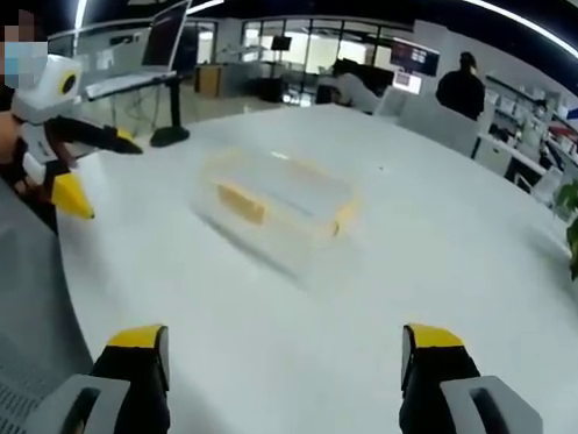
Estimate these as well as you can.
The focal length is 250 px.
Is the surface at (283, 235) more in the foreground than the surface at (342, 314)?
No.
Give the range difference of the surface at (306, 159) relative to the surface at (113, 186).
by 0.16 meters
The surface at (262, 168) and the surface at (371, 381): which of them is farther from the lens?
My answer is the surface at (262, 168).
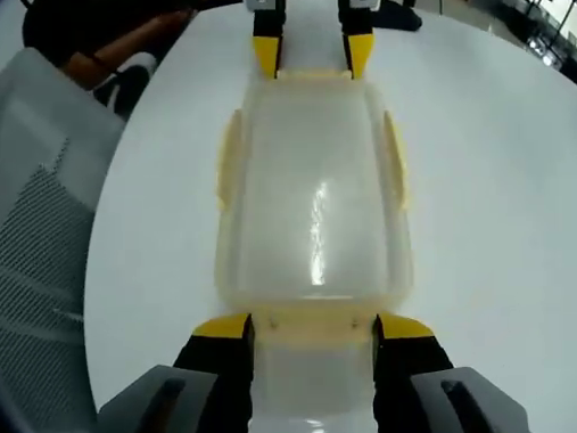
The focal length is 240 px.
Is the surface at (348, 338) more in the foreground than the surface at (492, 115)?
Yes.
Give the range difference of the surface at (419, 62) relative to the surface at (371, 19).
by 0.07 meters
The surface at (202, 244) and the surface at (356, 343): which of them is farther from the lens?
My answer is the surface at (202, 244).
